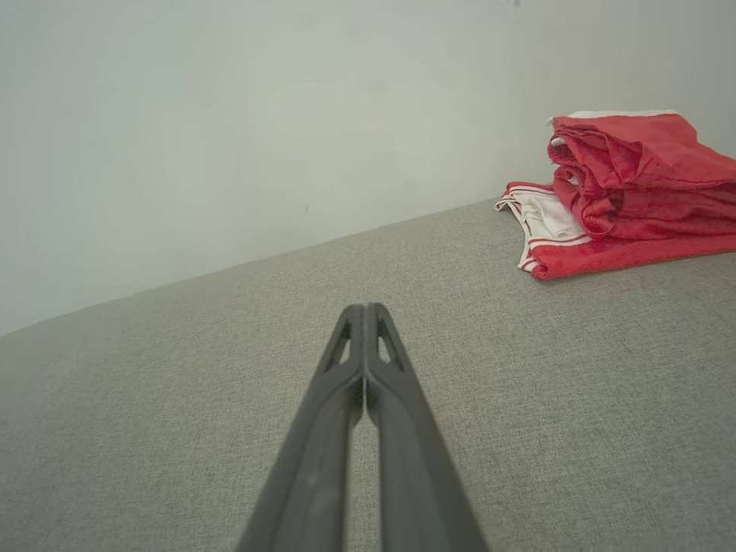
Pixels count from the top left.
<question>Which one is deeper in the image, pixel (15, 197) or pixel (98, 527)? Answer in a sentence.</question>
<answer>Pixel (15, 197) is deeper.</answer>
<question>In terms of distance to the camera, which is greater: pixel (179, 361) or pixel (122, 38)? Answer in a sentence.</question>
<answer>Pixel (122, 38) is more distant.</answer>
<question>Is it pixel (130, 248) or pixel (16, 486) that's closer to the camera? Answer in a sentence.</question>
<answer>The nearer one is pixel (16, 486).</answer>
